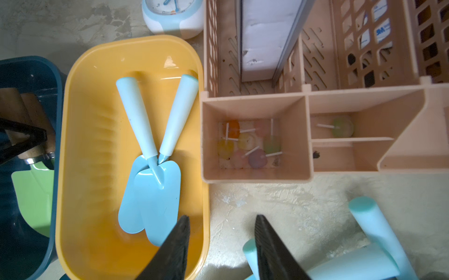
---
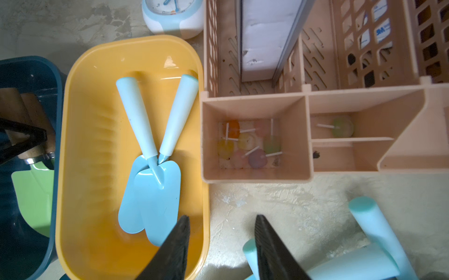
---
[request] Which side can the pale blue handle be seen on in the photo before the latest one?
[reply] Left.
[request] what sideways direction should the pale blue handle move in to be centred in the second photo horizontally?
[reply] Right.
